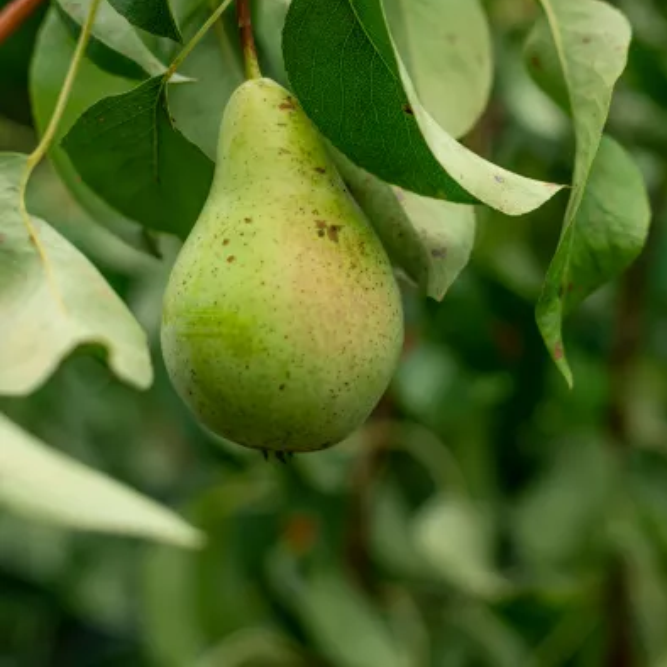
Query: Could you tell me the width of the green pear near (280, 290)?
Result: That'd be about 5.6 centimeters.
Query: Let me know the depth of the green leaf near (588, 112).
Result: Maybe 55.3 centimeters.
Query: How far is it from the green leaf near (588, 112) over to the green pear near (280, 290)?
Result: They're about 10.8 centimeters apart.
